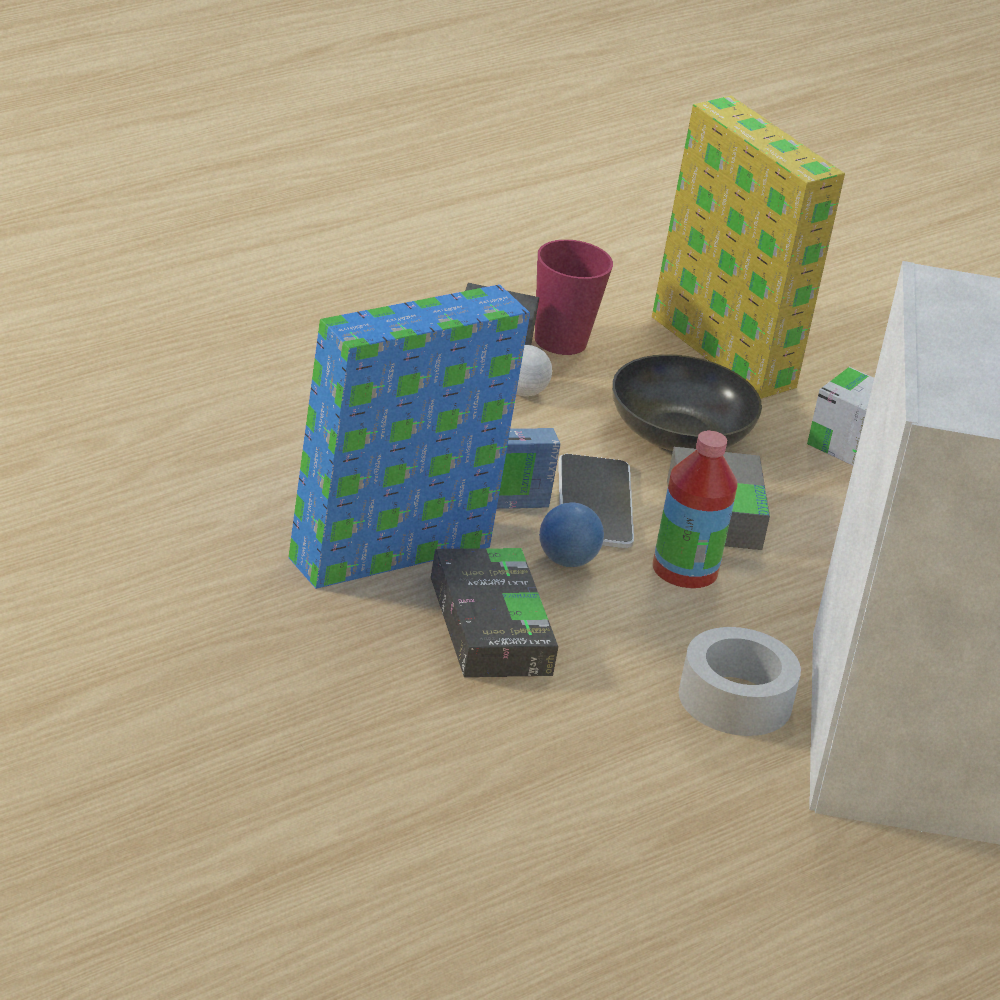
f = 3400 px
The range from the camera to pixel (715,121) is 12 ft.
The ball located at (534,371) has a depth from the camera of 12 ft.
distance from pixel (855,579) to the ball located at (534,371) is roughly 2 ft
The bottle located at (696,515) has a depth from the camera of 11 ft.
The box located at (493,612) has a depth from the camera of 11 ft.
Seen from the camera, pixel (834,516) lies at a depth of 12 ft.
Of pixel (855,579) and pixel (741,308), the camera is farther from pixel (741,308).
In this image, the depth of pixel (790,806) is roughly 11 ft.
